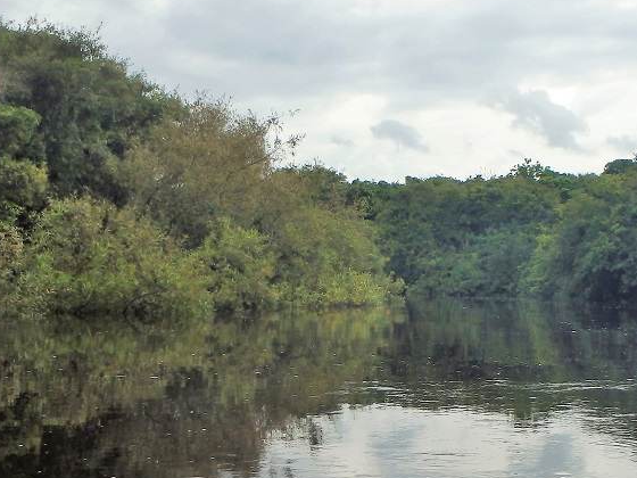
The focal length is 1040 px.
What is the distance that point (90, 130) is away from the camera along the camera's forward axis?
111ft

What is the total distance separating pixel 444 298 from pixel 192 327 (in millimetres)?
37926

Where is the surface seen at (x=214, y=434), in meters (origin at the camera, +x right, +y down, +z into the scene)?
(-0.93, 1.76, 9.45)

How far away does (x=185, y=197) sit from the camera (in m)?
33.3

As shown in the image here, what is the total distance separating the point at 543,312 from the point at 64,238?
19309mm

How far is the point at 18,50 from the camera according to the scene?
3422 centimetres

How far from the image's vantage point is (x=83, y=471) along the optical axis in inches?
305

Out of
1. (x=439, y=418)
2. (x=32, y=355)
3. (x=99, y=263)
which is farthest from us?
(x=99, y=263)

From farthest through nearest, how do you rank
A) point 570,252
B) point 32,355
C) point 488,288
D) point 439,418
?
point 488,288, point 570,252, point 32,355, point 439,418

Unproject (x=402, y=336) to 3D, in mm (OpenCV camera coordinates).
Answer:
(1961, 2275, 24164)

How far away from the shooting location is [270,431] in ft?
31.8

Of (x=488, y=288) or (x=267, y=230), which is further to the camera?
(x=488, y=288)

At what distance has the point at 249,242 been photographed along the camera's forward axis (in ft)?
112

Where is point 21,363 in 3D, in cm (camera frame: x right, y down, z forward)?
(-426, 180, 1533)

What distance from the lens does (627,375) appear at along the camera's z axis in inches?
574

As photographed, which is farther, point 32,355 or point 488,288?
point 488,288

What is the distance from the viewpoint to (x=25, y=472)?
7685mm

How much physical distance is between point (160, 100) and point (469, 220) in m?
43.1

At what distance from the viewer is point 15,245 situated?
26784 mm

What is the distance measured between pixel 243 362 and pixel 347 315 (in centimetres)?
1931

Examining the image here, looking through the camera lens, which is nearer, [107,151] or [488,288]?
[107,151]

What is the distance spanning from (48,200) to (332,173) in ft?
69.1

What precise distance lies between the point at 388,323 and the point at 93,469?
22770mm
